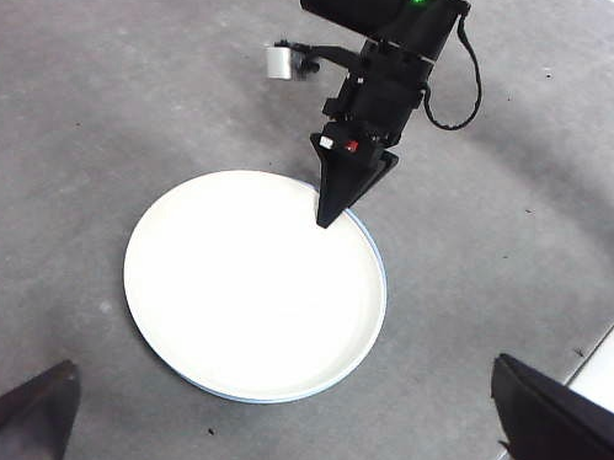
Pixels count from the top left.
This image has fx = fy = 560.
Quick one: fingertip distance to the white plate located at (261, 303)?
34.2 centimeters from the fingertips.
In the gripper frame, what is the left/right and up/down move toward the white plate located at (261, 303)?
It's 2.4 centimeters left and 14.1 centimeters down in the gripper's frame.
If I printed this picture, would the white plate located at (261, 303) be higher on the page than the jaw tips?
Yes.
